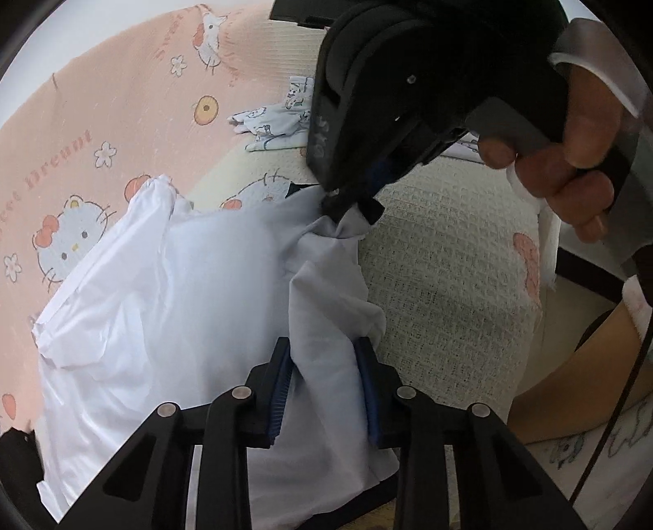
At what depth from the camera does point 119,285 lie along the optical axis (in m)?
0.22

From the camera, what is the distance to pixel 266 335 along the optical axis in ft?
0.41

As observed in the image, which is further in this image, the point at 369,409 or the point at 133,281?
the point at 133,281

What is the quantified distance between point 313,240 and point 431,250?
8.0 centimetres

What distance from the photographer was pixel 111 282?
22.7 centimetres

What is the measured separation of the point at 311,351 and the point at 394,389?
0.04 metres

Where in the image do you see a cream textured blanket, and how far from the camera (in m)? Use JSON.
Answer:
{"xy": [449, 264], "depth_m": 0.150}

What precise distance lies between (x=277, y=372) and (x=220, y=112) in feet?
1.83

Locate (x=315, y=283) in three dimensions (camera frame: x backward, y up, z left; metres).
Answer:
(-0.114, -0.008, 0.005)

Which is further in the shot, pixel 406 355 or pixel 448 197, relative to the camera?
pixel 448 197

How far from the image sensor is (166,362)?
139 millimetres

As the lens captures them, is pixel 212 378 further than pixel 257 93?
No

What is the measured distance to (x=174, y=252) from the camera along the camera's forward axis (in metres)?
0.20

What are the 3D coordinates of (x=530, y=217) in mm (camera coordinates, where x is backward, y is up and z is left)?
(-157, 42, -168)

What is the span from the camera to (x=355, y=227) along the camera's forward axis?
142mm

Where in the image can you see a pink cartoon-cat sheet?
(100, 120)

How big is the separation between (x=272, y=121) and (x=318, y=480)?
1.344ft

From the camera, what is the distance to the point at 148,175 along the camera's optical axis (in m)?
0.40

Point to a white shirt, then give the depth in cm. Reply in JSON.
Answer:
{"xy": [161, 284], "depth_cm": 18.9}

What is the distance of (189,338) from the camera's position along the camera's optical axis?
0.460ft
